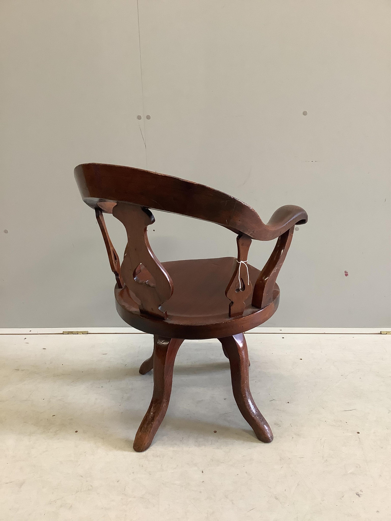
- greater camera distance (the carved splat at 143,261, the curved chair leg at 159,391): The curved chair leg
- distance the curved chair leg at 159,391 to the curved chair back rail at 179,199: 2 feet
- nearer item, the curved chair back rail at 179,199 vs the round wooden seat at 197,302: The curved chair back rail
- the surface at 265,234 camera range: 4 feet
